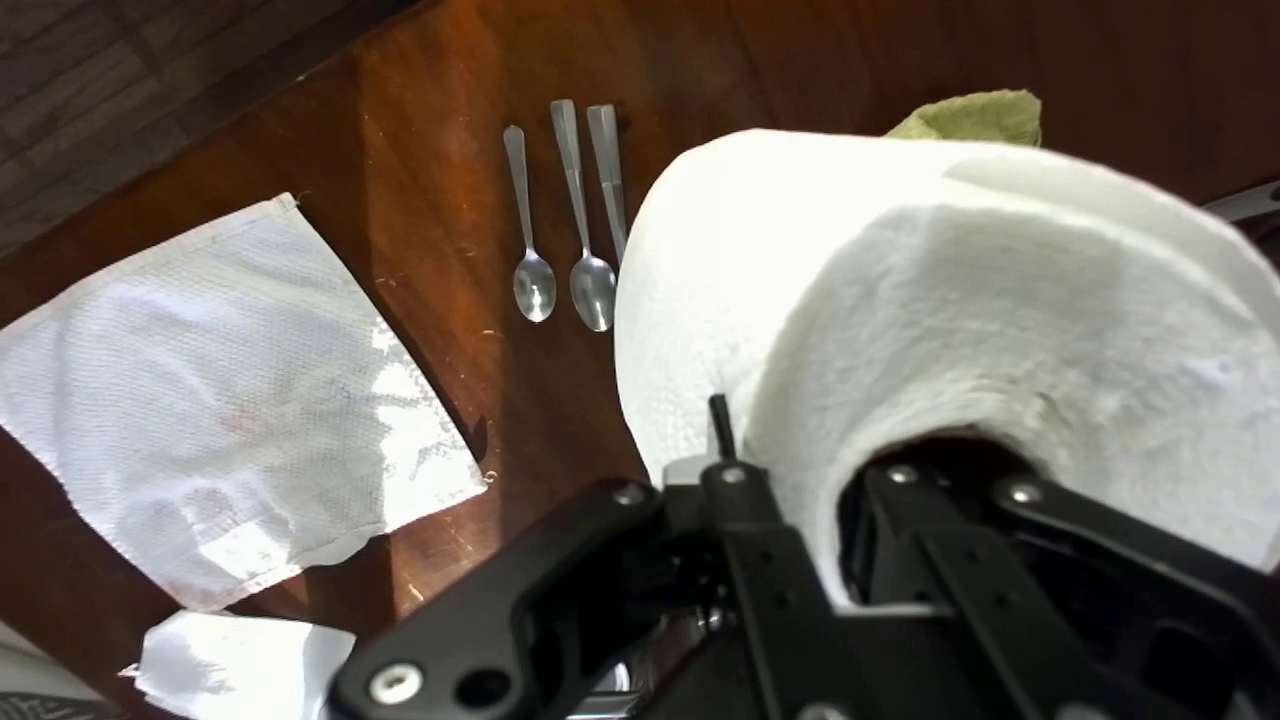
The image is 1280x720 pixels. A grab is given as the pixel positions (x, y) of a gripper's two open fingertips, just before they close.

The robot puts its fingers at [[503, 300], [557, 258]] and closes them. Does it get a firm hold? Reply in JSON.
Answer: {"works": true}

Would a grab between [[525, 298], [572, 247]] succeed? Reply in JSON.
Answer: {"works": false, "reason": "finger_hits_object"}

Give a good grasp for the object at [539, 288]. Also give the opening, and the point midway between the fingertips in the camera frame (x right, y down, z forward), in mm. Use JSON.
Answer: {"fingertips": [[497, 322], [572, 244]], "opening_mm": 80, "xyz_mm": [-80, -58, 526]}

